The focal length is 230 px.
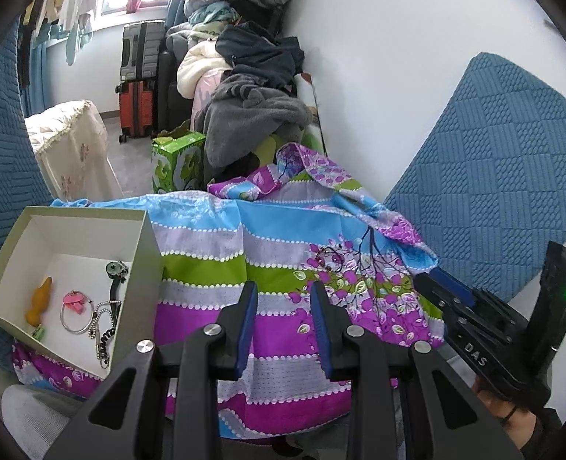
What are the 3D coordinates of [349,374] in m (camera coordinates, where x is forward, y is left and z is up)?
(0.062, -0.022, -0.048)

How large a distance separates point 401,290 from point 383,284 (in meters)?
0.04

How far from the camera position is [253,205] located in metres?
0.39

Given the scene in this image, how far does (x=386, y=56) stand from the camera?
46.1cm

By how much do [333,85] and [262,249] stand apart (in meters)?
0.72

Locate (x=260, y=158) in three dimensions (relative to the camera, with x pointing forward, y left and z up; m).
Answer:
(0.652, 0.067, 0.215)

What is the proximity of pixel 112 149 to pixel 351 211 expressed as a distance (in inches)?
60.32

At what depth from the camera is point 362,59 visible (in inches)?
21.79

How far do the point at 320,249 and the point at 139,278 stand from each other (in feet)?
0.97

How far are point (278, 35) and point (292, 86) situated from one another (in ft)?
1.98

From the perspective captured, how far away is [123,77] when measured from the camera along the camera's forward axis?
0.88 m

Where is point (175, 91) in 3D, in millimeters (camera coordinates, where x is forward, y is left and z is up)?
(1016, 620, 799)

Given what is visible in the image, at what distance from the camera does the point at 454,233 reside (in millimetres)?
327

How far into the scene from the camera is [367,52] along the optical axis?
0.52 metres

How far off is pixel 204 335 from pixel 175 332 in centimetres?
20.3

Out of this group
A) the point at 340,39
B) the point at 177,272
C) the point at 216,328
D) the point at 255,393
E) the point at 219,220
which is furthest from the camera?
the point at 340,39

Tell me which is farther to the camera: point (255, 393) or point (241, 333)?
point (255, 393)

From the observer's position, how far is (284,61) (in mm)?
682

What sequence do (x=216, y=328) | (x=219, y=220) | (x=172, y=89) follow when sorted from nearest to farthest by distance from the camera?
(x=216, y=328)
(x=219, y=220)
(x=172, y=89)

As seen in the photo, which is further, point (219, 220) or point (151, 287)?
point (219, 220)

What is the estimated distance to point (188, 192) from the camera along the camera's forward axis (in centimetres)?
40.3

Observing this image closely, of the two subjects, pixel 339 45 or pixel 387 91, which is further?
pixel 339 45

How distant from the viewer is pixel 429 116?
398 millimetres
